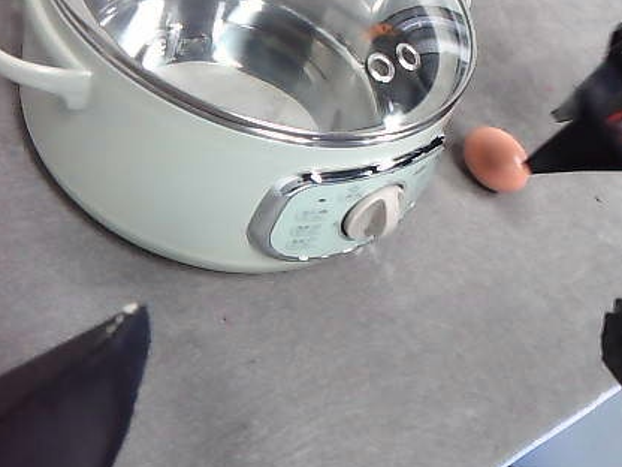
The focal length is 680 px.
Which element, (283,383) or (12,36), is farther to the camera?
(12,36)

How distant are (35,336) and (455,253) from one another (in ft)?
0.891

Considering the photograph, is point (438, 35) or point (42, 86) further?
point (438, 35)

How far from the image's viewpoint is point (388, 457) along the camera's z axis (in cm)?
38.4

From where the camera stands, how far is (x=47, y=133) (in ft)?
1.200

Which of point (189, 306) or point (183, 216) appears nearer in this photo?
point (183, 216)

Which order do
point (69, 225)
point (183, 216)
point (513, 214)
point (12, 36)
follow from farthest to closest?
point (513, 214)
point (12, 36)
point (69, 225)
point (183, 216)

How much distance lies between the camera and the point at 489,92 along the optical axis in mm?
606

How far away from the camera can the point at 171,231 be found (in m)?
0.361

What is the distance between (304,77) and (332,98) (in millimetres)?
29

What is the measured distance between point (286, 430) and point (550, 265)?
247 millimetres

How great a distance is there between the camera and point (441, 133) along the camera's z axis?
37.2 cm

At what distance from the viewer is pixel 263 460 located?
364mm

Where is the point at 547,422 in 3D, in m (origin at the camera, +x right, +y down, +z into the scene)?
(0.150, 0.120, 0.428)

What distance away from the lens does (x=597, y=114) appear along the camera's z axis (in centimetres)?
42.6

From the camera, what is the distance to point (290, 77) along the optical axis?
1.613ft

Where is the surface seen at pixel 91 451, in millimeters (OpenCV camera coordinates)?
(-34, 34, 115)

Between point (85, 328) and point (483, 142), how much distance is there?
31.4 centimetres

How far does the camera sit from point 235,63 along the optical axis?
0.493 m

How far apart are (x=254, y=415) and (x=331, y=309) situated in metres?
0.082

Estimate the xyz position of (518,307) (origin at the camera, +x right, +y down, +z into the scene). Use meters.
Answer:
(0.146, 0.053, 0.473)

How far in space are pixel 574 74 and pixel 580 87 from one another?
0.251 m

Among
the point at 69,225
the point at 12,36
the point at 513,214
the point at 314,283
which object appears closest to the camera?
the point at 69,225
